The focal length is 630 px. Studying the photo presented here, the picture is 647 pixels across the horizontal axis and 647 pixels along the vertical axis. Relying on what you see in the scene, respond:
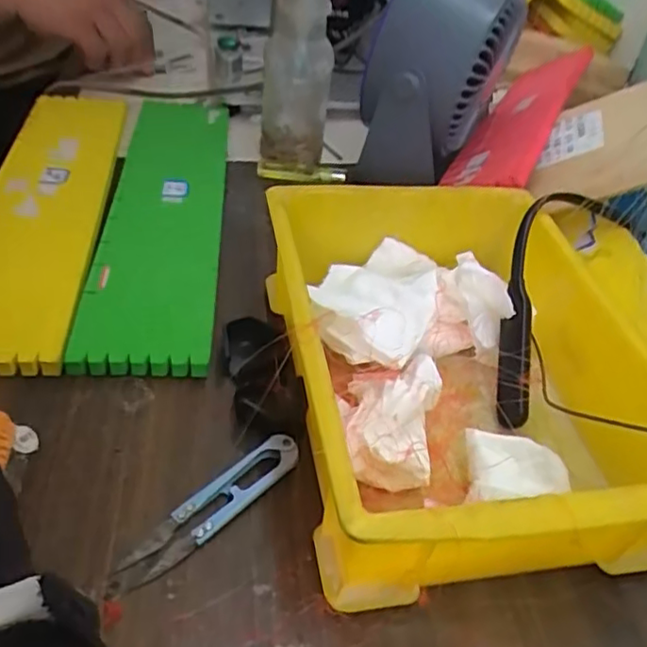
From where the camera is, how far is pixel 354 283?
0.382 meters

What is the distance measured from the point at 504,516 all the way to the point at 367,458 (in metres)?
0.079

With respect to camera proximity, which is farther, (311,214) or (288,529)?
(311,214)

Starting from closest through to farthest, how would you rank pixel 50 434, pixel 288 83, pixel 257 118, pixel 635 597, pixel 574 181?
1. pixel 635 597
2. pixel 50 434
3. pixel 574 181
4. pixel 288 83
5. pixel 257 118

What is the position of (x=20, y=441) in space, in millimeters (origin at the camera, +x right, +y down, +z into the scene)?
(-154, 60, 319)

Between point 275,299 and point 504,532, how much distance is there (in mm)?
219

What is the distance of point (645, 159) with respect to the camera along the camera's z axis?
0.420 metres

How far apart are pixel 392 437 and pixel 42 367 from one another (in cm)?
20.0

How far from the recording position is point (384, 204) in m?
0.407

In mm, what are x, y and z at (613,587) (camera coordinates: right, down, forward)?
(136, 124, 295)

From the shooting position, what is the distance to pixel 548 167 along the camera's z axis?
0.463m

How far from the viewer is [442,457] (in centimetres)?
33.6

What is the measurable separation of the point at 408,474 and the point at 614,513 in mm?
95

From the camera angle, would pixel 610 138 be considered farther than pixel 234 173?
No

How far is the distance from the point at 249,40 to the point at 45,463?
530mm

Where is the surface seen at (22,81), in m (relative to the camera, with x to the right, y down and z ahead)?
(-0.324, -0.260, 0.675)

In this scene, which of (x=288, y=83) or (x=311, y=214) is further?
(x=288, y=83)

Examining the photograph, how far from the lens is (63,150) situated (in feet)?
1.719

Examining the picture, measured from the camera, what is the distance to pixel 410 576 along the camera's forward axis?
10.69 inches

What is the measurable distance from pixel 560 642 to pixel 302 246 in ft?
0.865

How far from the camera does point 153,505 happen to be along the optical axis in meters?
0.301

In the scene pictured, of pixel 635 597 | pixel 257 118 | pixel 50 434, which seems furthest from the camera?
pixel 257 118

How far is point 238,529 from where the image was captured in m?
0.299
